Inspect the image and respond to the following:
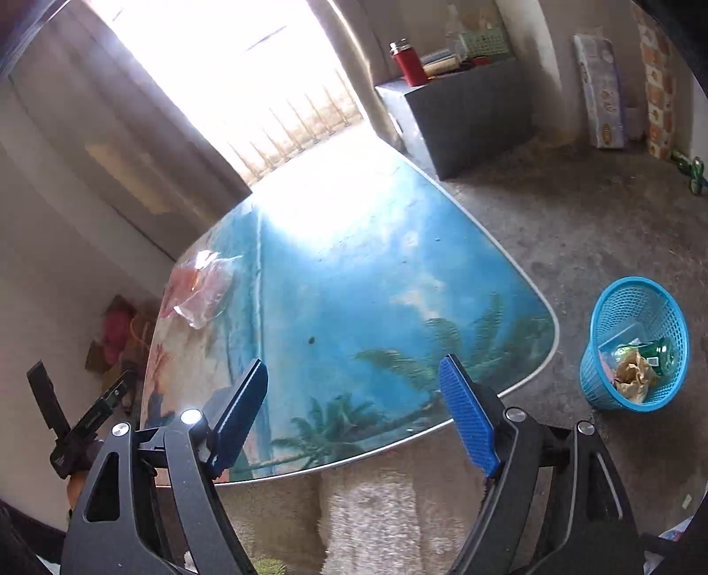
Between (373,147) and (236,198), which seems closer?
(373,147)

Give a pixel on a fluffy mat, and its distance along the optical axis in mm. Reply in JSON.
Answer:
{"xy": [376, 509], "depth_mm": 157}

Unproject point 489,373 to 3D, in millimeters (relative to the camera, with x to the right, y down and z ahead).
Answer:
(96, 56, 166)

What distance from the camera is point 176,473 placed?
1.83 inches

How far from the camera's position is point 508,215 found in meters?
0.779

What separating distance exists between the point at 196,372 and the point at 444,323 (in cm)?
32.4

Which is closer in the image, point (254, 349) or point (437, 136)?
point (254, 349)

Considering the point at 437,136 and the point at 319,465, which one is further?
the point at 437,136

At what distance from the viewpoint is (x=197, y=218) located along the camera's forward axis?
1126mm

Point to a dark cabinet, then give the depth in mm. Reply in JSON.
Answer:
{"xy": [465, 115], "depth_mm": 810}

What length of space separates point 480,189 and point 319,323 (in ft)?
3.031

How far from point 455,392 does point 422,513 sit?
134 millimetres

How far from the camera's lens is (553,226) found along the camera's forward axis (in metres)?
0.668

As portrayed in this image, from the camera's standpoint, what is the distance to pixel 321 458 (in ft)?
0.619

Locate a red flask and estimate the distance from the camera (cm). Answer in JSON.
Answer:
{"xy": [409, 62], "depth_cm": 67.2}

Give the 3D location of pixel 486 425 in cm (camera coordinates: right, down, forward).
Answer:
(4.1, 3.9, 6.7)

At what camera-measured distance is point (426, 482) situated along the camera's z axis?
159mm

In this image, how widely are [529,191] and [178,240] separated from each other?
1.634 metres

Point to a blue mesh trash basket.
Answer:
(633, 345)

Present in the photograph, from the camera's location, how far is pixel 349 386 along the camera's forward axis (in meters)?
0.214

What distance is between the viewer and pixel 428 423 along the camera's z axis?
16.9 cm
